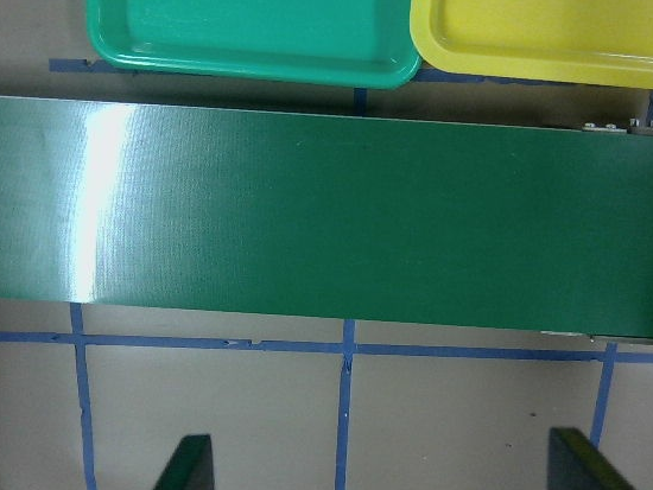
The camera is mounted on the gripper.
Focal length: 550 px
<question>Tell me how far into the scene the spot at pixel [166, 362] sits, measured from the camera. Measure in cm. A rough figure will do.</question>
<answer>Close to 51 cm.</answer>
<question>I wonder if the spot at pixel [518, 445] is further away from the camera than the spot at pixel [331, 135].</question>
<answer>yes</answer>
<question>How far is the spot at pixel [598, 428] from where the picture was taken in cm? A rough figure will do.</question>
<answer>It's about 51 cm away.</answer>
